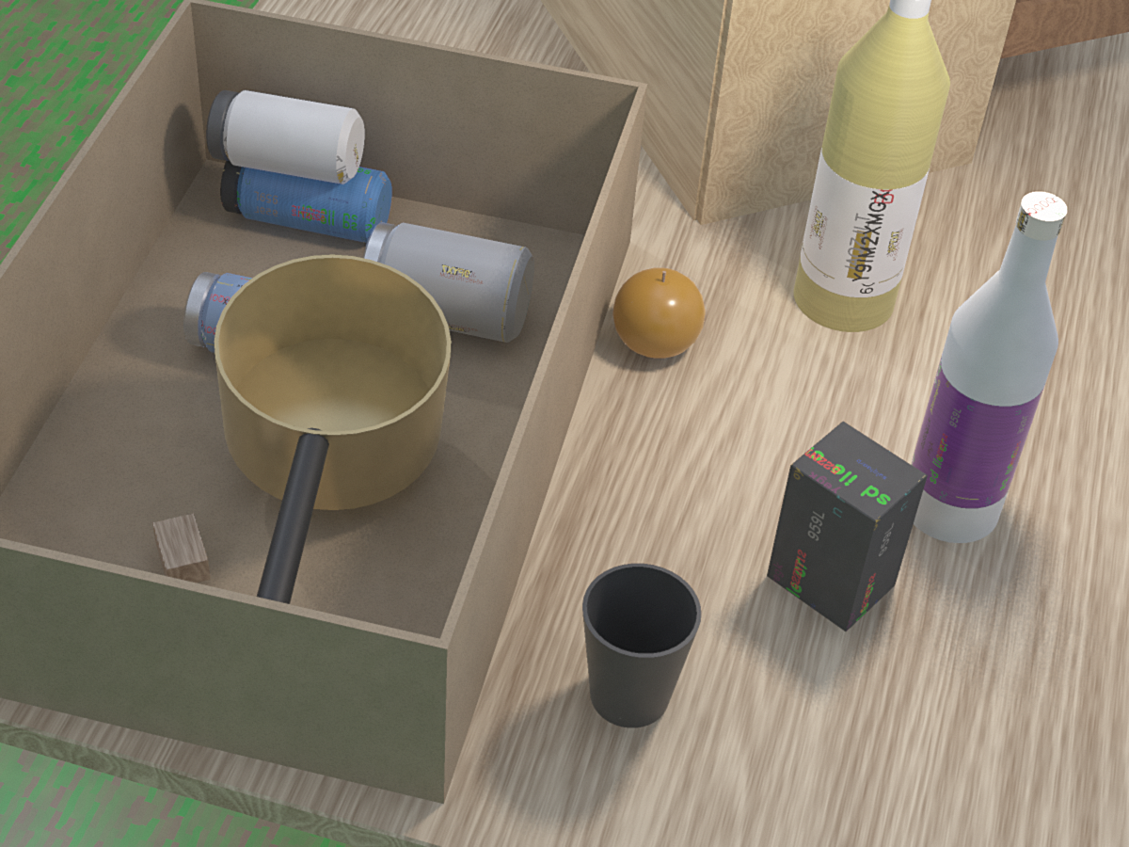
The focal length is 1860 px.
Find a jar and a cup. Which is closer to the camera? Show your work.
Jar: at (285, 135), depth ≈ 153.7 cm
Cup: at (641, 626), depth ≈ 130.2 cm
Comparison: 130.2 < 153.7
Closer: cup
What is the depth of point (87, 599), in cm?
117.0
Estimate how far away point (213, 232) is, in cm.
162.3
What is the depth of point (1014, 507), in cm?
145.7
